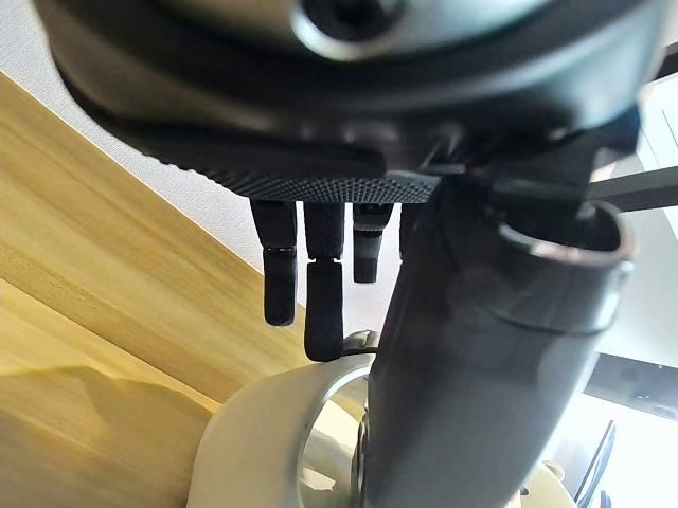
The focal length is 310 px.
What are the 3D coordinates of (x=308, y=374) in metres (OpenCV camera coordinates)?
(-0.015, 0.036, 0.110)

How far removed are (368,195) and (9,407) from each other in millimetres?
143

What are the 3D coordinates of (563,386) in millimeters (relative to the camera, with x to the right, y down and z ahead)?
(36, 20, 54)

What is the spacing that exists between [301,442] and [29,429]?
0.099 metres

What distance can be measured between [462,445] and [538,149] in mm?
56

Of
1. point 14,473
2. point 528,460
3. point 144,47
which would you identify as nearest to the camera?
point 144,47

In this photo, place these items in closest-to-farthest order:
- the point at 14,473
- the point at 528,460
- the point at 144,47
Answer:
1. the point at 144,47
2. the point at 528,460
3. the point at 14,473

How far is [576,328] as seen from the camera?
1.92 inches

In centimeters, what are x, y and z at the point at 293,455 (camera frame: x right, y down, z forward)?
(-1.7, 5.3, 9.1)

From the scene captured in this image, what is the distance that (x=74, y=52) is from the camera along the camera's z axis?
0.136 ft

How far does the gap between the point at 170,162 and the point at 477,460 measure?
84mm

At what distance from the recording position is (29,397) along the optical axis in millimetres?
111

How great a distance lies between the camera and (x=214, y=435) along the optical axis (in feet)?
0.428

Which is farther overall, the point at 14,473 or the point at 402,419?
the point at 14,473

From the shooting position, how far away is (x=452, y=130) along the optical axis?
1.82 inches

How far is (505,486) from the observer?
0.216 ft

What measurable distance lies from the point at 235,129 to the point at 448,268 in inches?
1.59

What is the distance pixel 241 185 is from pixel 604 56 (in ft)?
0.212

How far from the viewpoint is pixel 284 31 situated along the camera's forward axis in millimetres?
39

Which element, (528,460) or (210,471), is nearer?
(528,460)

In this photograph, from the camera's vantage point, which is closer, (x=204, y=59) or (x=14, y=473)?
(x=204, y=59)

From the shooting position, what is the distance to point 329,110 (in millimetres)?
44

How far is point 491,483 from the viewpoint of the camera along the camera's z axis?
6.6 centimetres
